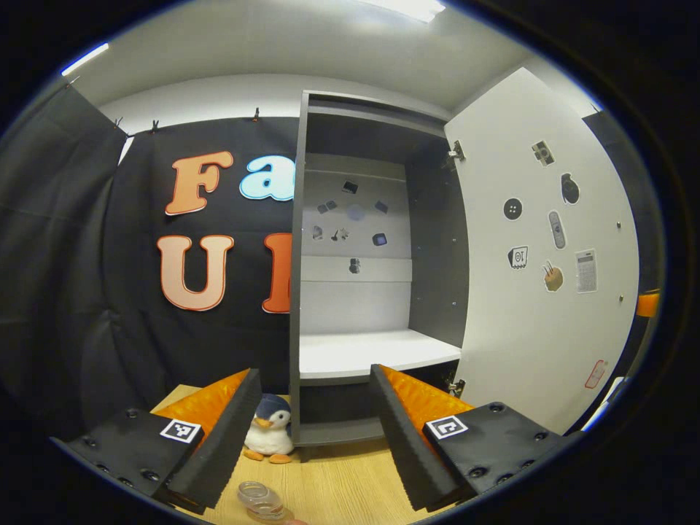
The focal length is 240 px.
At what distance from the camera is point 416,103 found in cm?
116.0

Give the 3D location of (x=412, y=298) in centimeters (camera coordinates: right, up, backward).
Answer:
(19.4, -12.4, -69.3)

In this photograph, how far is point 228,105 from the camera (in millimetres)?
802

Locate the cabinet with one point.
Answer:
(355,351)

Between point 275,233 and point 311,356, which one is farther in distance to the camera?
point 275,233

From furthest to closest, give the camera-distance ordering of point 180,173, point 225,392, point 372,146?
point 180,173 → point 372,146 → point 225,392

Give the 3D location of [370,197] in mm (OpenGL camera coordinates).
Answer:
(71, 231, -714)

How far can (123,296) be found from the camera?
0.573 metres

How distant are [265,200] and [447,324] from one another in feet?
2.468

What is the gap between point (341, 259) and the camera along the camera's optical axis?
25.80 inches

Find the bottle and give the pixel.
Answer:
(261,502)

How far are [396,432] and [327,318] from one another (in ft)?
1.897

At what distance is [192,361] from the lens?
0.654 meters

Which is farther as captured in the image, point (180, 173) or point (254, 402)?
point (180, 173)

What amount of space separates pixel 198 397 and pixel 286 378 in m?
0.779

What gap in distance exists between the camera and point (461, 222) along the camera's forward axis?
0.489 m

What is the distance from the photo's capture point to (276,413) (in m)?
0.362

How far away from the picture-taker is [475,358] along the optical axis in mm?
386

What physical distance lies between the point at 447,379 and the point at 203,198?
1.017m

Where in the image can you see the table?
(348, 477)
